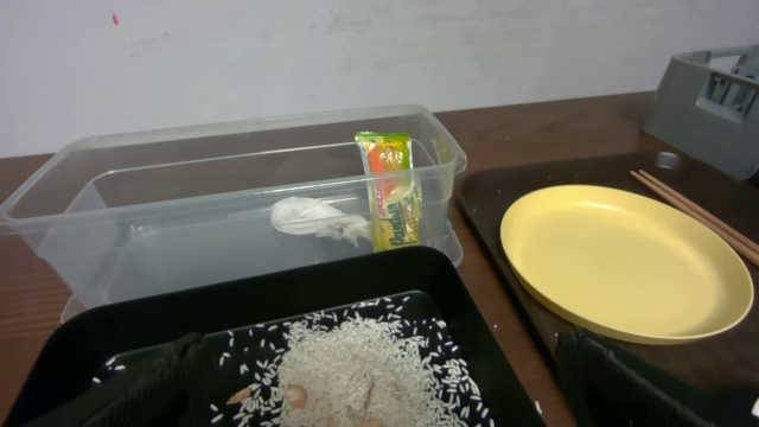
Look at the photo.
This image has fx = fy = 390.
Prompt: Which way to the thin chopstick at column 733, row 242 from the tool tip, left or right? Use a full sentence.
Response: For alignment with the thin chopstick at column 733, row 242, the direction of travel is right.

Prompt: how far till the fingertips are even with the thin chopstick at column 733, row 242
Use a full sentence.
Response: The thin chopstick at column 733, row 242 lies ahead of the gripper tips, along the gripper axis, by 8.8 inches.

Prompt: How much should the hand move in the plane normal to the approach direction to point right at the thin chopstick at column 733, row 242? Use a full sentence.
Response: It's 12.3 inches right and 3.9 inches down in the gripper's frame.

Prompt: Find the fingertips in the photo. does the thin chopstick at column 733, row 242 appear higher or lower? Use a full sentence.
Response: In the photo, the thin chopstick at column 733, row 242 appears higher than the fingertips.

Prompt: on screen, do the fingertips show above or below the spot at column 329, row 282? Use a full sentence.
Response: The fingertips appear below the spot at column 329, row 282 in the frame.

